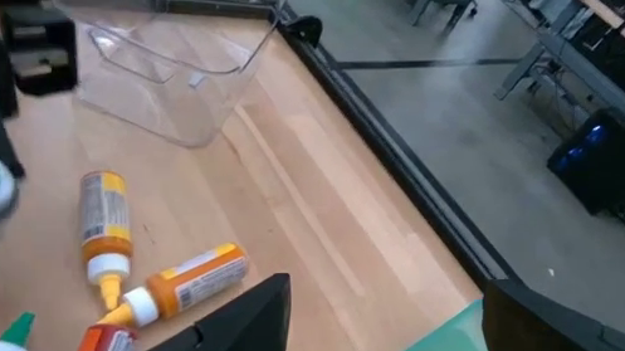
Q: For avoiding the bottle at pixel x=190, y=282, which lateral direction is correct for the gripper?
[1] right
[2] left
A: [1]
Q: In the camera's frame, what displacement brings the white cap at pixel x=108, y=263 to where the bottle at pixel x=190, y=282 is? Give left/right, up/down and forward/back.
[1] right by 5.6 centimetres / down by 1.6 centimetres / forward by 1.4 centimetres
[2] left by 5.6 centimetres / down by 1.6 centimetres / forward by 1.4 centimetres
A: [1]
